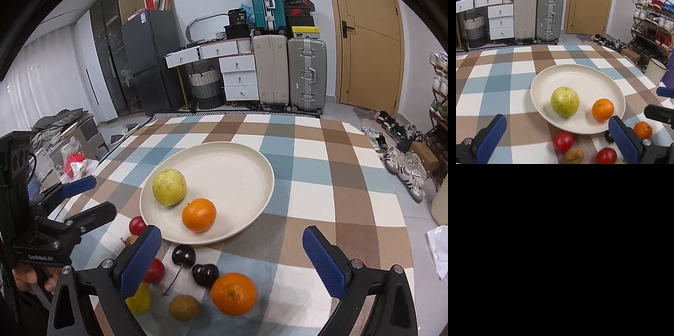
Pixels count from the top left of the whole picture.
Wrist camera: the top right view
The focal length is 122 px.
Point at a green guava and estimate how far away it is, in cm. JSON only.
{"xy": [564, 101], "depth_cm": 22.7}
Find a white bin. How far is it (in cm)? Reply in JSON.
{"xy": [655, 69], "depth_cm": 109.8}
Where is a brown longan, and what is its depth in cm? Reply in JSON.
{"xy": [574, 156], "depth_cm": 16.0}
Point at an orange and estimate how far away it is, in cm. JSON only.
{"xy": [603, 109], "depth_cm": 23.4}
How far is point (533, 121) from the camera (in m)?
0.237
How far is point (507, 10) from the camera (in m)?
1.460
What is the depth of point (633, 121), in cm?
24.8
